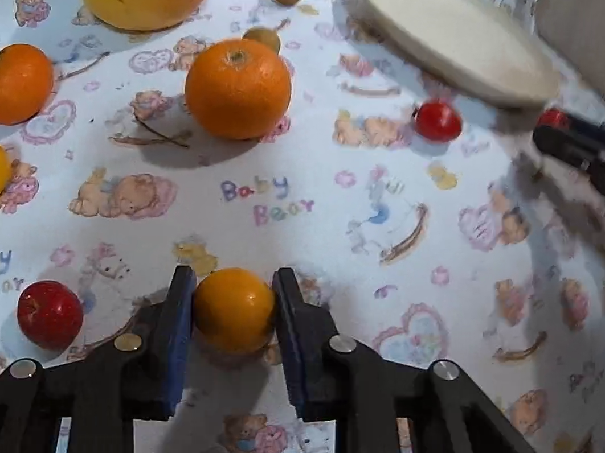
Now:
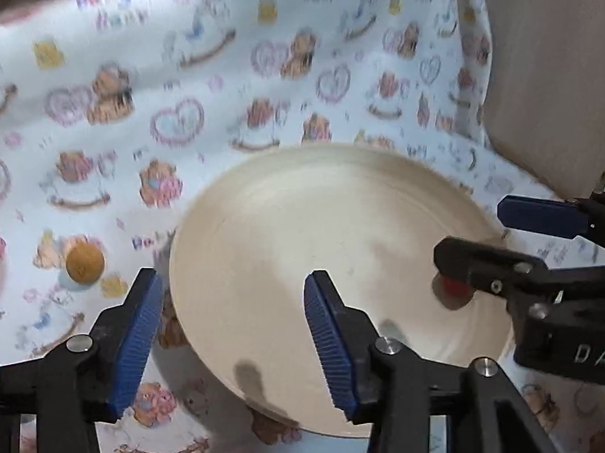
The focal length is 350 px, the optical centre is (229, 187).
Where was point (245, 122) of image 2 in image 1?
out of view
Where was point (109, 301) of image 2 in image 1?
[307, 16]
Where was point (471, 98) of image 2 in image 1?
out of view
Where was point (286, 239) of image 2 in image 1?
[419, 13]
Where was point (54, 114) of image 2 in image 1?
out of view
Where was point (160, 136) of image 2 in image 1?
out of view
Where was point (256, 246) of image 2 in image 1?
[403, 9]
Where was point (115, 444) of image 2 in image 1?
[336, 84]
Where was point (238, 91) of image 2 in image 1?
out of view
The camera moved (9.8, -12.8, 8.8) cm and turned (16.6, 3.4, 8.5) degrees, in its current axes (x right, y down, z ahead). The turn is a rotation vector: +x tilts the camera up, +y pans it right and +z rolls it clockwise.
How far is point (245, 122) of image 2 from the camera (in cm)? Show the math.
In image 1: out of view, so can't triangulate
Estimated depth ~ 24.5 cm
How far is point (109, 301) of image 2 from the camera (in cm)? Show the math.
In image 1: (307, 16)
Lens distortion: too large to triangulate
Estimated depth ~ 18.4 cm
